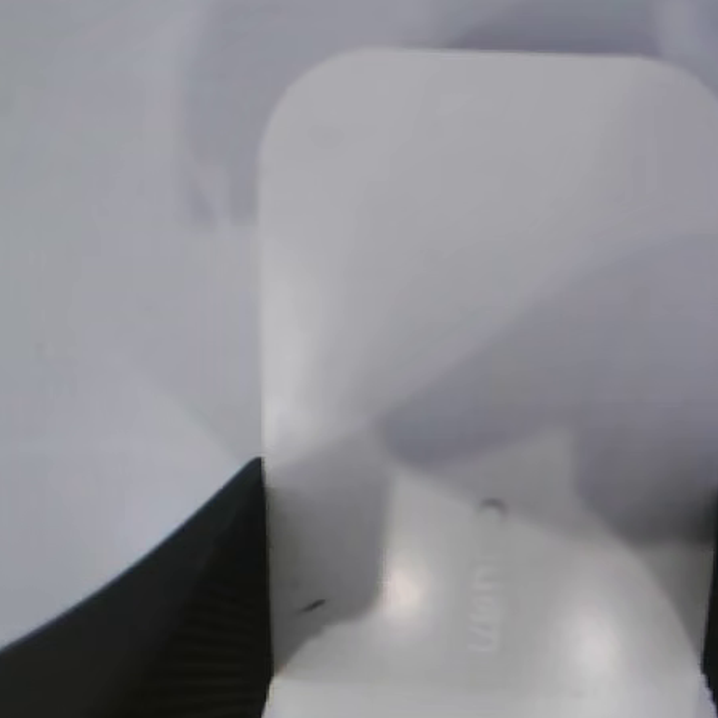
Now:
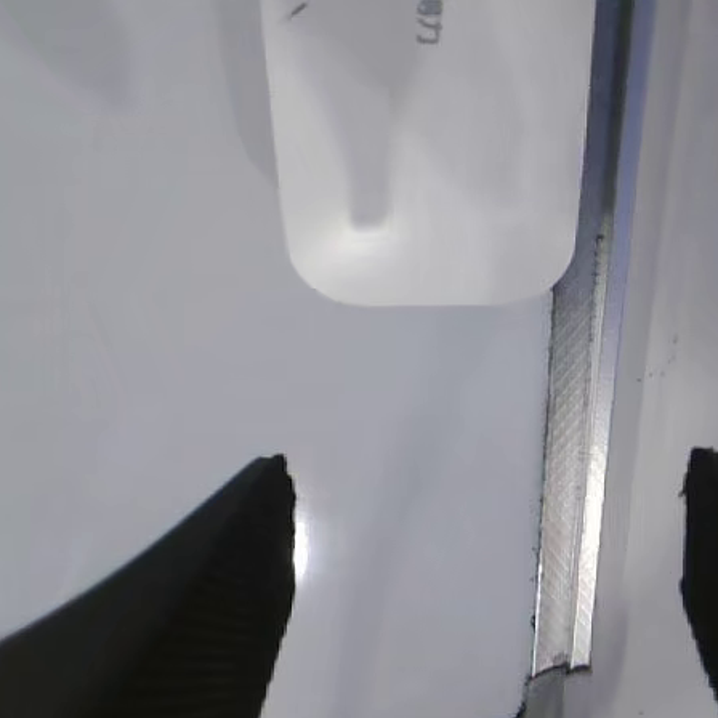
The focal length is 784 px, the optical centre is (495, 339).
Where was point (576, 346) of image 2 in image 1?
out of view
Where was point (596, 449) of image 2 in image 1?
out of view
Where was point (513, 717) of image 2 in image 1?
out of view
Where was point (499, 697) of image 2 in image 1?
out of view
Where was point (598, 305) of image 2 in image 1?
out of view
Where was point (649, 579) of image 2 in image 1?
out of view
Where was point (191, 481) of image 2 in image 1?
out of view
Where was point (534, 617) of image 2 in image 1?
out of view
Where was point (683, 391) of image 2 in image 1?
out of view
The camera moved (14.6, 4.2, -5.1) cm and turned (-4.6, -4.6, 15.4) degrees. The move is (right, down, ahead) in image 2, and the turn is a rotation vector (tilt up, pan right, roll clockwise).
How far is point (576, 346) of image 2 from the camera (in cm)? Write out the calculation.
Match in image 1: out of view, so can't triangulate
Estimated depth ≈ 20.9 cm
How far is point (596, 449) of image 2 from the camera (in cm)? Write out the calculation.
Match in image 1: out of view, so can't triangulate
Estimated depth ≈ 22.4 cm
